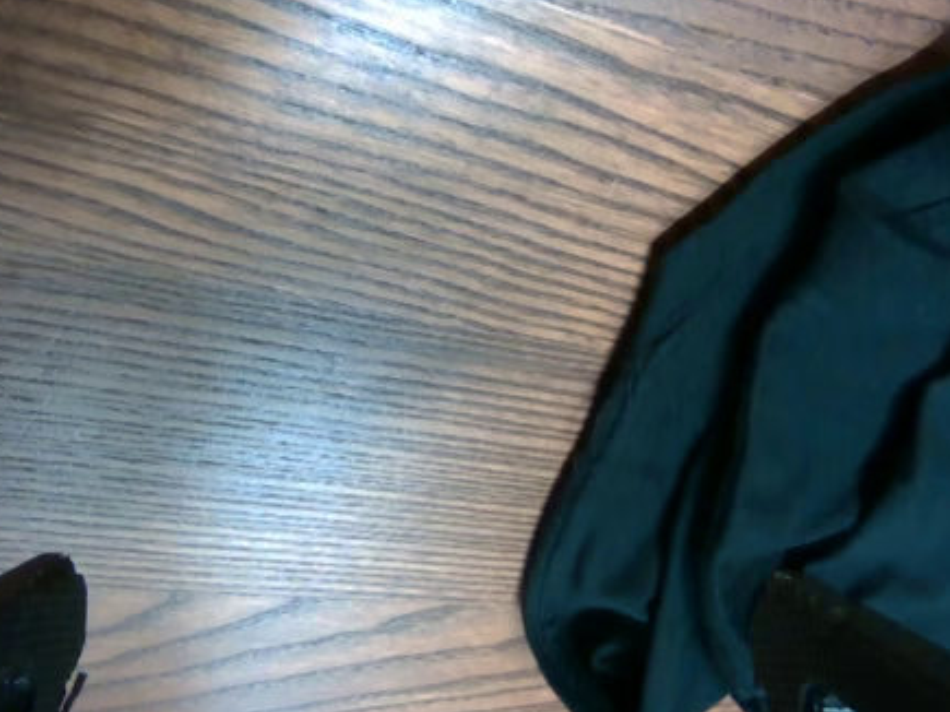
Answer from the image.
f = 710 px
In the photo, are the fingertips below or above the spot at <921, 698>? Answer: Above.
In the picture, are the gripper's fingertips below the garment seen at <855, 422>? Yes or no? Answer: Yes.
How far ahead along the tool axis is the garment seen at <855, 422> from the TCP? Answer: 3.8 inches.
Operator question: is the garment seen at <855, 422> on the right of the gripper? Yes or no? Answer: Yes.
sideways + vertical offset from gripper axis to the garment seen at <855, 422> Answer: Right by 4.8 inches, down by 1.3 inches.
